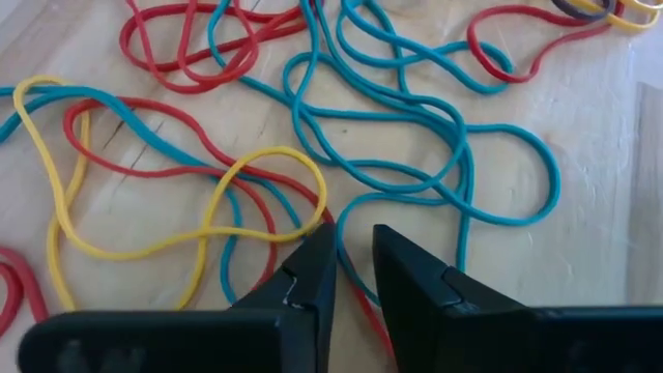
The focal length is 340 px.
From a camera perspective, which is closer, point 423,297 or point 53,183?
point 423,297

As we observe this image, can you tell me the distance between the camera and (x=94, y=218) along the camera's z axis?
10.5 centimetres

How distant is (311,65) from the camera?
12.8 cm

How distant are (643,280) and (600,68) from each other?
3.52 inches

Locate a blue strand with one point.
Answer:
(348, 271)

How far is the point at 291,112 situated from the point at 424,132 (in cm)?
5.0

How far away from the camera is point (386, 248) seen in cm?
9.0

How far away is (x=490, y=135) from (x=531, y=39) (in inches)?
2.18

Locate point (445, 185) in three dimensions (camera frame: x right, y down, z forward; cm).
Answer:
(4.1, 0.1, 12.0)

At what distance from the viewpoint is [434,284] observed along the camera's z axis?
6.8 cm

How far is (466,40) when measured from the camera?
14.3cm

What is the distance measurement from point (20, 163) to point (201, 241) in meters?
0.066

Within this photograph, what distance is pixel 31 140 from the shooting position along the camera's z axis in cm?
11.2

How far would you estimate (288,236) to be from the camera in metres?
0.107

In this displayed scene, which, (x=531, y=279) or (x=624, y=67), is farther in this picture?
(x=624, y=67)

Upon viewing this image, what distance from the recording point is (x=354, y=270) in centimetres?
10.7

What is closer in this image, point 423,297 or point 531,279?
point 423,297

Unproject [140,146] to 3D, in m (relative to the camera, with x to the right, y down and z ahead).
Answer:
(-0.064, -0.013, 0.114)
